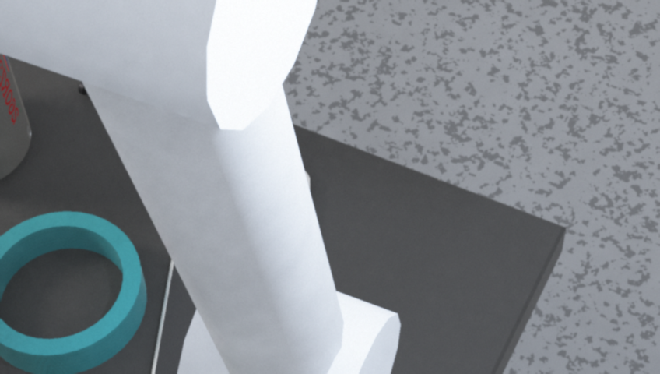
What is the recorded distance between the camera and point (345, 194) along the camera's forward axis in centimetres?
88.0

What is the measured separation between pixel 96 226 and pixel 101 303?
0.148 ft

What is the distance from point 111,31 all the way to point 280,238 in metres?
0.146

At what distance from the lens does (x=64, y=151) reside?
0.907 m

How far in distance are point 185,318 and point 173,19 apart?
52.6cm

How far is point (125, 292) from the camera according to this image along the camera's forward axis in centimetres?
81.6

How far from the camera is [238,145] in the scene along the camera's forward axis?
0.393m

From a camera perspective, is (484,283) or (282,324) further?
(484,283)

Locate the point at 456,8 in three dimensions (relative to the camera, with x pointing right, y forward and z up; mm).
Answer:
(166, 1893, 235)

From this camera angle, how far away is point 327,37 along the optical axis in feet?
6.139

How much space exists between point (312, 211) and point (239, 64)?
153 millimetres

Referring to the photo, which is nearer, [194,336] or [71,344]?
[194,336]

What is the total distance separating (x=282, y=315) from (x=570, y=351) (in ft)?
3.726

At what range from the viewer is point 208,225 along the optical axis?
0.427m

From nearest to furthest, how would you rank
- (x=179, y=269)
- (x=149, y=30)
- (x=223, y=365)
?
(x=149, y=30)
(x=179, y=269)
(x=223, y=365)

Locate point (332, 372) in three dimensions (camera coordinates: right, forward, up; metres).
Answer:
(0.001, 0.569, -0.073)

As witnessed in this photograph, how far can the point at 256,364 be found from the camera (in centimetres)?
53.8

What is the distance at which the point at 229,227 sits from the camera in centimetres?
43.0

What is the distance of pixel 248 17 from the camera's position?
1.077 ft

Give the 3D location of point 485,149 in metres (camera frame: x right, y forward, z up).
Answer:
(0.190, 1.757, 0.046)

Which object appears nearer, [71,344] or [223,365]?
[223,365]

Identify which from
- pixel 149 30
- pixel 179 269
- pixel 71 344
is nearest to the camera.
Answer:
pixel 149 30

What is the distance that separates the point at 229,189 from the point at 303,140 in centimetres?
49.8
